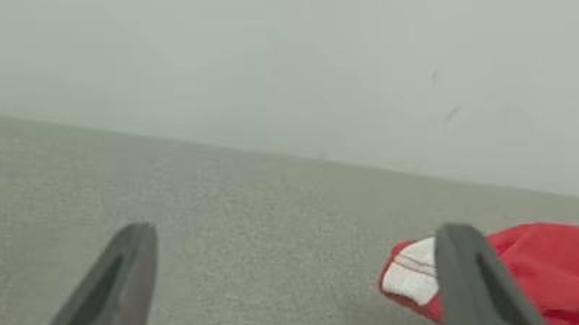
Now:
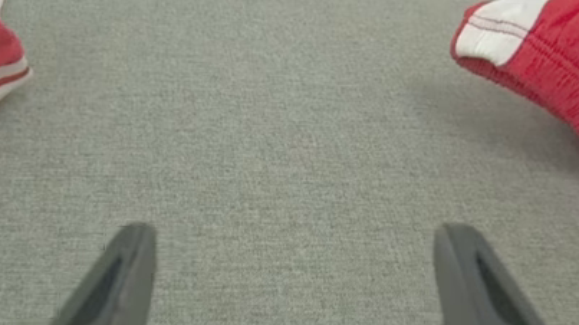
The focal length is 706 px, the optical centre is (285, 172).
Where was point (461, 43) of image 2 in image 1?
[388, 281]
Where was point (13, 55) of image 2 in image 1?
out of view
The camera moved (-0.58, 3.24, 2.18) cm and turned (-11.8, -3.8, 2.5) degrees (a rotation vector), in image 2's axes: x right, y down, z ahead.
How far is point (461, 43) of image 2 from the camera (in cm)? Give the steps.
Same point in image 1: (388, 281)
Lens distortion: small
Without the rotation = (388, 281) rotated by (11.8, 3.8, -2.5) degrees = (437, 130)
Shift in y = 130 - 43 = 87 px
Pixels from centre = 130 - 172 = -42 px
Depth = (focal length * move down - pixels from centre * move ahead) / shift = (706 * 3.24 - (-42) * 2.18) / 87 = (2287.44 - (-91.56)) / 87 = 2379 / 87 = 27.3 cm
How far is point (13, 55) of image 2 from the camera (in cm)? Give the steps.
Same point in image 1: out of view, so can't triangulate
Depth by eye ≈ 23.9 cm
